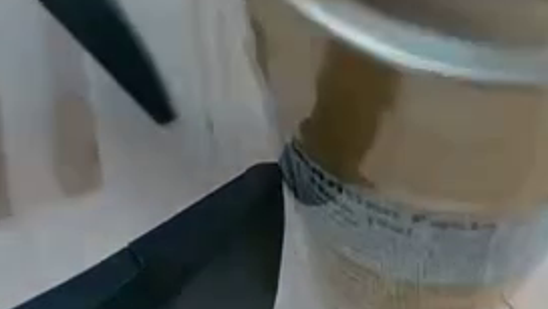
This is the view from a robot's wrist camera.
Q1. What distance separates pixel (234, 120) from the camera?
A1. 18 cm.

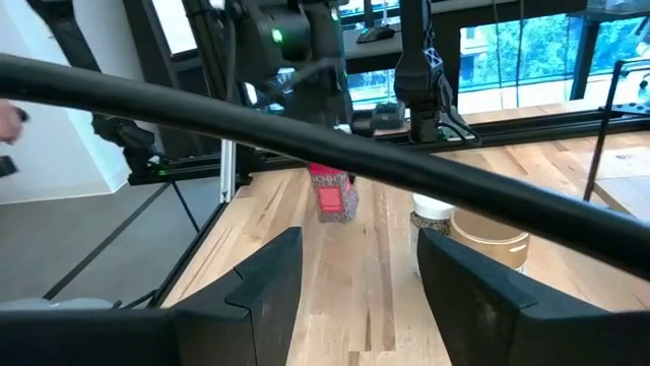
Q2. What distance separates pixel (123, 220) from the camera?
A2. 224 cm.

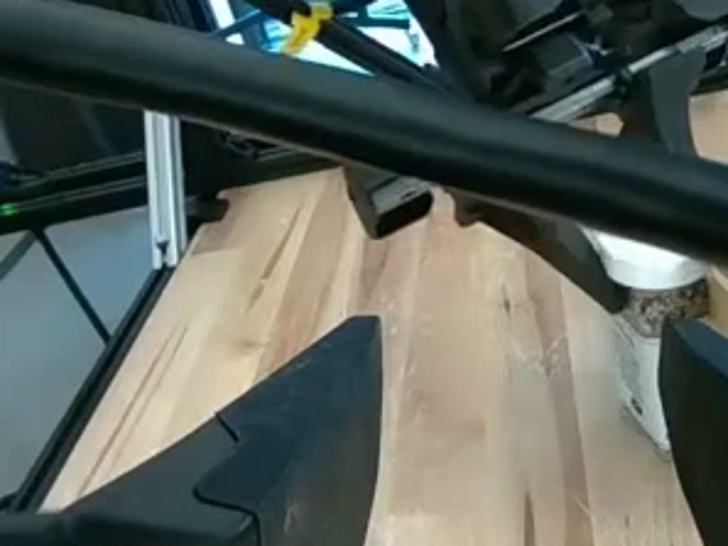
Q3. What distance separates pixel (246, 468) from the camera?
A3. 7 cm.

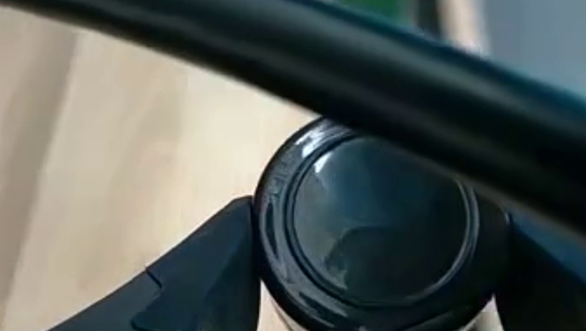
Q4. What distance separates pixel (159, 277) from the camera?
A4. 7 cm.

